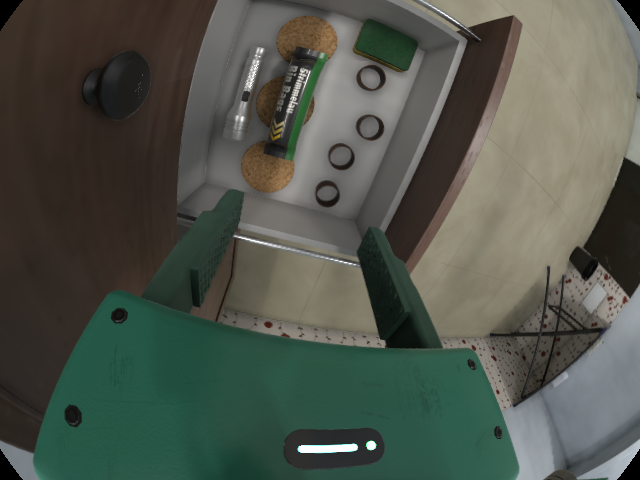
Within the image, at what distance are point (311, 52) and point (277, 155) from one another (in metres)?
0.182

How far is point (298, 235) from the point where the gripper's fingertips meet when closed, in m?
0.215

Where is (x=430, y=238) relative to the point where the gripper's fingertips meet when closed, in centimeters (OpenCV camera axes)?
(14.5, 1.1, 11.5)

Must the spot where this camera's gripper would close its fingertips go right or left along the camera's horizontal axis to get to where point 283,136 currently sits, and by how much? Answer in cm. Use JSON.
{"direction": "left", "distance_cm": 4.5}

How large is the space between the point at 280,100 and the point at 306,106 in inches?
1.59

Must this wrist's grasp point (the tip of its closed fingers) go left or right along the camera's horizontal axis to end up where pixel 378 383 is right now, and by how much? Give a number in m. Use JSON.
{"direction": "right", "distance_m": 0.023}

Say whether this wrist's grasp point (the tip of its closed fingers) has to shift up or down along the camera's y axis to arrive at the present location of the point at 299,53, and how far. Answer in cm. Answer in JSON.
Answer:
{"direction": "up", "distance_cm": 27.4}

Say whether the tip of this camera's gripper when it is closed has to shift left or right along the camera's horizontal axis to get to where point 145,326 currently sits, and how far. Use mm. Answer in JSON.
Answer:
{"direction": "left", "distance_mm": 26}

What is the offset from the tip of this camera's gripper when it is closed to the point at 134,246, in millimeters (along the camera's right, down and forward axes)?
(-142, 18, 0)

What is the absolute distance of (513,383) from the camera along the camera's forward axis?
3.714 ft

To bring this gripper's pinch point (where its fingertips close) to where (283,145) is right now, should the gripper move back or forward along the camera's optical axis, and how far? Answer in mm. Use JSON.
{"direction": "forward", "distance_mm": 191}

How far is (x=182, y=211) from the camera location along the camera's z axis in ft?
1.048

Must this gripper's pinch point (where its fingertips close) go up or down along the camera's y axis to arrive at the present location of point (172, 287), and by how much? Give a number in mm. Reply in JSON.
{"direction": "down", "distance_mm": 27}

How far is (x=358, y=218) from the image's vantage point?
1.501 feet

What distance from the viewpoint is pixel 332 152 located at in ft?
1.290

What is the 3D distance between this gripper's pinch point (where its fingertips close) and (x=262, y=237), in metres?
0.769

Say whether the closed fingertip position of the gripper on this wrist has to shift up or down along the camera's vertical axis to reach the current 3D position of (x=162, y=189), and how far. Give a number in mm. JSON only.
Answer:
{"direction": "up", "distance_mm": 34}

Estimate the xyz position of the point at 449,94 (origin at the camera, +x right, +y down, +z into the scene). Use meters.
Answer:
(0.177, -0.199, 0.236)

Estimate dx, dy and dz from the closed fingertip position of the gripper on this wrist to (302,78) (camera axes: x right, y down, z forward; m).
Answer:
(-0.015, -0.218, 0.127)
